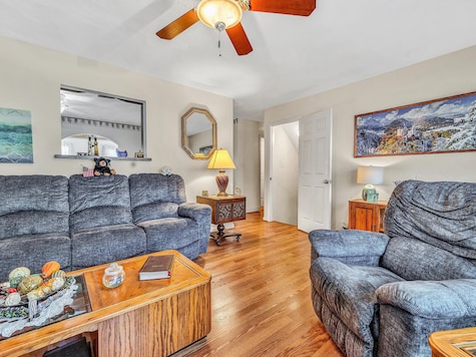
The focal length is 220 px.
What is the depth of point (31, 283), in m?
1.031
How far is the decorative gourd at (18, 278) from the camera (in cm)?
108.4
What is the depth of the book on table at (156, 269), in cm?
131.7
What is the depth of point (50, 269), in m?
1.148
